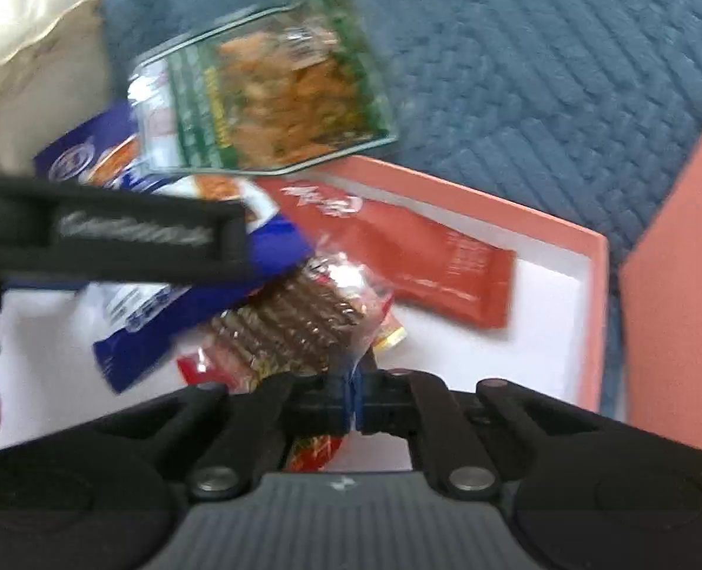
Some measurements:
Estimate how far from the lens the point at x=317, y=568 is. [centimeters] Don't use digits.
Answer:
Four centimetres
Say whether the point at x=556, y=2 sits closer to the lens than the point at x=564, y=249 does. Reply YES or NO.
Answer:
YES
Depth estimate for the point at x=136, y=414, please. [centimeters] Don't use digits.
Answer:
Eight centimetres
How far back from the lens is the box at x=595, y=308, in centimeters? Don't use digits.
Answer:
Twenty centimetres
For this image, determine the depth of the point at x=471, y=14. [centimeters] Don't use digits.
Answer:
Seventeen centimetres
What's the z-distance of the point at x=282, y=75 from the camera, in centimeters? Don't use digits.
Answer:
Twenty-two centimetres
